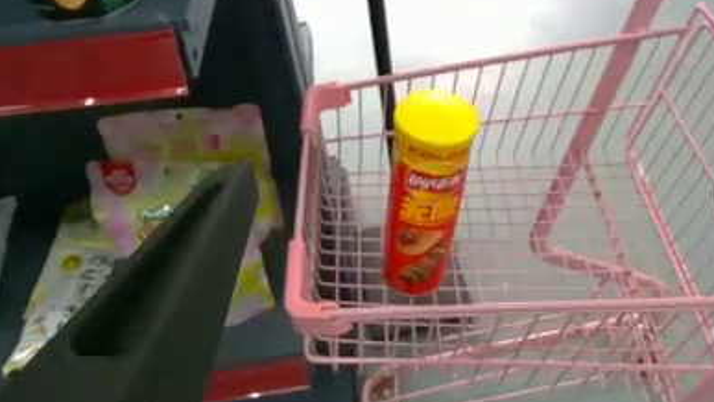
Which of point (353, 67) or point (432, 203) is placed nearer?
point (432, 203)

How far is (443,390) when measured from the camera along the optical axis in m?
1.120

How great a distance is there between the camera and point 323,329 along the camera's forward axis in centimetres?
45.1

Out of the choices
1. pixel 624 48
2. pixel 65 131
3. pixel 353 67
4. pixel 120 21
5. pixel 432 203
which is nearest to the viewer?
pixel 120 21

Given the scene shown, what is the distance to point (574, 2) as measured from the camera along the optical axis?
206.5 cm

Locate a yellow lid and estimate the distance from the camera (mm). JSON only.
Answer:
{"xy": [438, 118], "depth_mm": 480}

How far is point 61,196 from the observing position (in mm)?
894

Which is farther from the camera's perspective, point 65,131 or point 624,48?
point 65,131

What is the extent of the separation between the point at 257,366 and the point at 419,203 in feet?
0.995

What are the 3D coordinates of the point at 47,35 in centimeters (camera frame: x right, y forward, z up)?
(-18.5, 38.9, 10.0)

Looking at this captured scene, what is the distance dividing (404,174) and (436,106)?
6.2cm

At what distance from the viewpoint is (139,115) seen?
69.1 cm

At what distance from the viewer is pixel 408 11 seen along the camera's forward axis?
208.6 centimetres

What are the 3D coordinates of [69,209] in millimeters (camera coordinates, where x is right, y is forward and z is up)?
(-388, 876, -12)

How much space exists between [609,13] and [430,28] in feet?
2.090

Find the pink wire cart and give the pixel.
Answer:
[659,128]

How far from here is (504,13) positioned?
80.57 inches

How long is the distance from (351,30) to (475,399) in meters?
1.355

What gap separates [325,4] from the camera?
2148 mm
